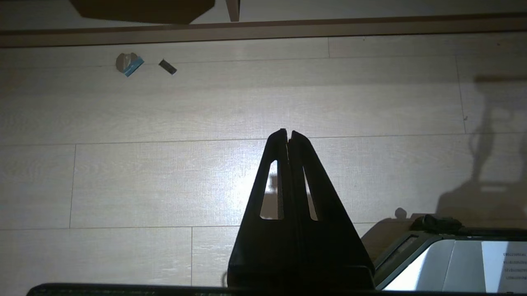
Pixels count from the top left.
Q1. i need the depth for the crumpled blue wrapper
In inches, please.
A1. The crumpled blue wrapper has a depth from the camera of 26.0 inches.

